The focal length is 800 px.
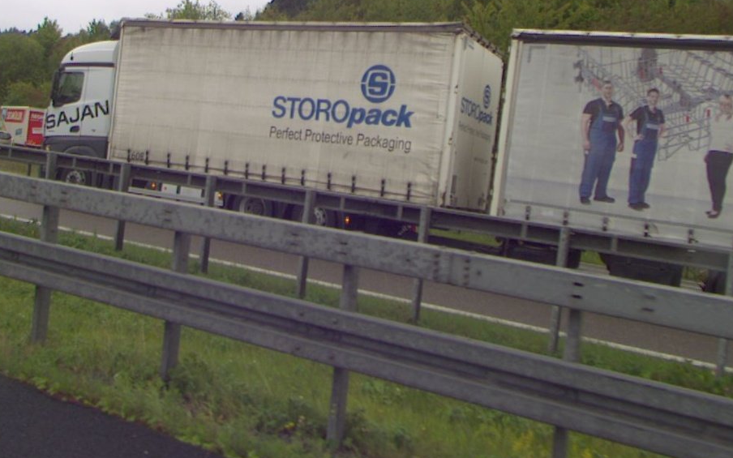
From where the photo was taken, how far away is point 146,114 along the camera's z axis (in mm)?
16675

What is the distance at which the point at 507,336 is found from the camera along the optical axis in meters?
8.00

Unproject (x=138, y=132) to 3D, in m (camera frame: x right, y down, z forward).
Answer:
(-4.93, -2.01, 16.77)

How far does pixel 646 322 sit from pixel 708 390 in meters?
3.56

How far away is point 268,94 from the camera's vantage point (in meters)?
15.4

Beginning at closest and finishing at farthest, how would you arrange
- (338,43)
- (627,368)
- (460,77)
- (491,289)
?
1. (491,289)
2. (627,368)
3. (460,77)
4. (338,43)

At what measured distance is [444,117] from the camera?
549 inches

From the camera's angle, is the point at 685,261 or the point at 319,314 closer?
the point at 685,261

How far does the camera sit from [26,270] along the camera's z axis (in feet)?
18.3

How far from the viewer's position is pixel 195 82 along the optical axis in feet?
52.9

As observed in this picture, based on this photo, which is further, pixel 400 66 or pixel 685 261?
pixel 400 66

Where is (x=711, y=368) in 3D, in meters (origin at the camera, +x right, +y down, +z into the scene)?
(3.06, 1.19, 7.67)

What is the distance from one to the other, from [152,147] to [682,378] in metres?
12.2

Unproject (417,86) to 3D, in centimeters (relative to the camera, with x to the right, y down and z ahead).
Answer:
(89, -244, 1416)

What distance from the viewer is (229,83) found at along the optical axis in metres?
15.8

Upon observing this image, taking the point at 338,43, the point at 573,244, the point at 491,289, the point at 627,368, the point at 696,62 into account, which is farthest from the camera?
the point at 338,43

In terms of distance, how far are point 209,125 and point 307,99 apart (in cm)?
230

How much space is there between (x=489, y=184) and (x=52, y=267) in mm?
9746

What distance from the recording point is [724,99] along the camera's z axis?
1228 centimetres

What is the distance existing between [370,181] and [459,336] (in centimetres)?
694

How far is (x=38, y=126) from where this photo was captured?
170 ft

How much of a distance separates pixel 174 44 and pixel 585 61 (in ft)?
27.2

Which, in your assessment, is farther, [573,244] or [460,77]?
[460,77]
